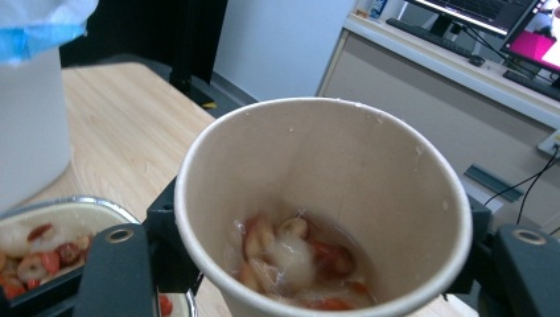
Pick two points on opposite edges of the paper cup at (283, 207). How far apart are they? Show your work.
Actual size ≈ 6.9 cm
Endpoints: (175, 207), (468, 207)
Apparent size = 468 - 175 = 293 px
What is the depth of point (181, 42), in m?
1.556
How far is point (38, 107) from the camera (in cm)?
28.5
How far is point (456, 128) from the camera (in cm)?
123.2
